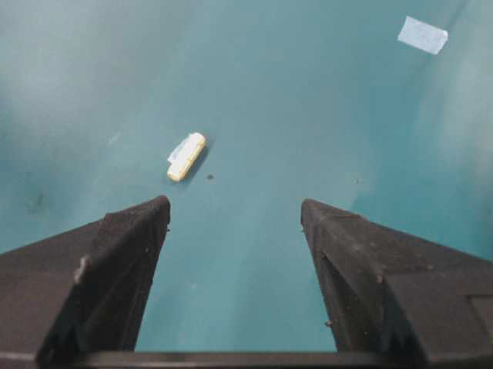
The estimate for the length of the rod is 0.027 m.
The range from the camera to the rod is 0.240 m.
